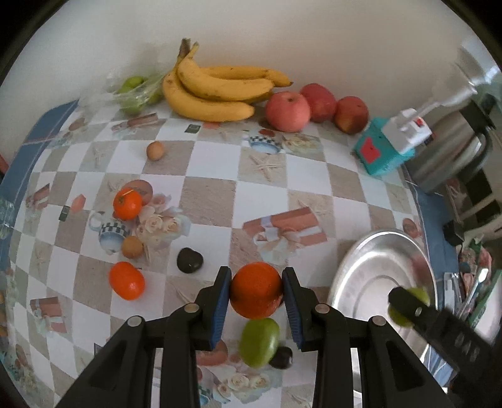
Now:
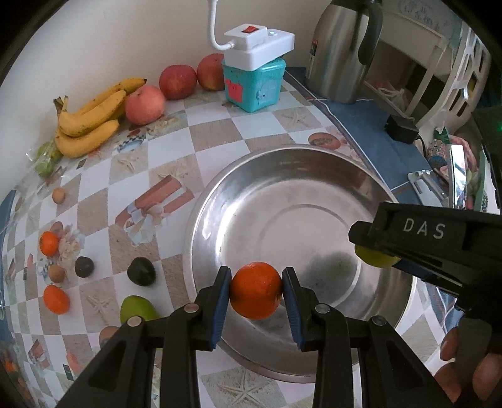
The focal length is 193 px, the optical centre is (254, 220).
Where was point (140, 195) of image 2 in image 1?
[277, 212]
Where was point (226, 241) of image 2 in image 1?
[343, 288]
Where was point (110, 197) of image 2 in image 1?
[238, 195]
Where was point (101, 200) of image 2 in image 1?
[225, 193]
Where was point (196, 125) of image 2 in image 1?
[333, 165]
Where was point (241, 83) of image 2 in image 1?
[380, 152]
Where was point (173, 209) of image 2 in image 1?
[308, 244]
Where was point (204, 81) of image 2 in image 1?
[341, 119]
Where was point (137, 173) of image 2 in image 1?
[274, 185]
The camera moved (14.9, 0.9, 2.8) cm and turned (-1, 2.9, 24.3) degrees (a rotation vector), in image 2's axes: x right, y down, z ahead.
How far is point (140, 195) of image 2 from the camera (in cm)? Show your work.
Match in image 1: (277, 212)
Lens distortion: too large to triangulate
Depth by eye ≈ 20.6 cm
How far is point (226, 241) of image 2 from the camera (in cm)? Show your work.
Match in image 1: (343, 288)
Lens distortion: too large to triangulate
Depth by eye ≈ 18.6 cm
